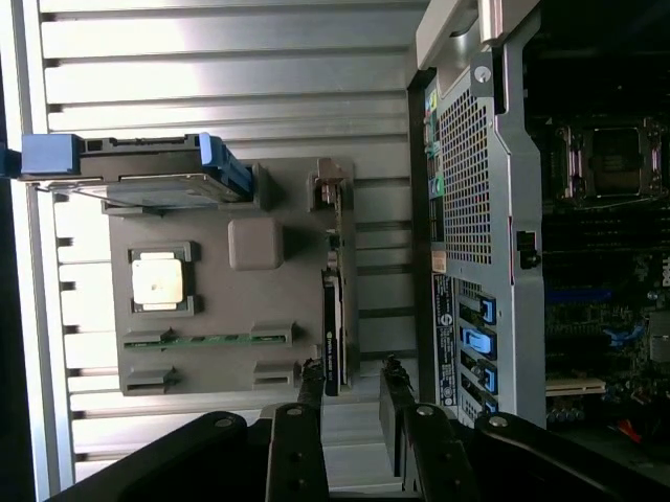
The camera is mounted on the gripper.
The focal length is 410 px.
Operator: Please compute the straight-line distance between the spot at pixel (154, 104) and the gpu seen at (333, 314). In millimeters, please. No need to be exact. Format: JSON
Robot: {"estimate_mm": 250}
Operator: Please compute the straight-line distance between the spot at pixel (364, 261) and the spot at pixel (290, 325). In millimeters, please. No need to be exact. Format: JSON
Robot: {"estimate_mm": 87}
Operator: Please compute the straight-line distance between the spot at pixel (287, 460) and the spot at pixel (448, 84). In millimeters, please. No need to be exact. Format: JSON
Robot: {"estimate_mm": 287}
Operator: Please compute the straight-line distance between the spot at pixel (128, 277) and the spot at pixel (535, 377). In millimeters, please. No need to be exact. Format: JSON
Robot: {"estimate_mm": 324}
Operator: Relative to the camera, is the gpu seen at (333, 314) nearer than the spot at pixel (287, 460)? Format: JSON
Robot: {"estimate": false}
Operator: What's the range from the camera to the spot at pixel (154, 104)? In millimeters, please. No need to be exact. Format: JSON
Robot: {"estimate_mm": 366}
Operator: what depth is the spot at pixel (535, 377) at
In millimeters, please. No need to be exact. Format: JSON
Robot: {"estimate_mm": 211}
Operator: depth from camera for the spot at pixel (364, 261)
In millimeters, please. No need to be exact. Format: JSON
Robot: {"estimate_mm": 375}
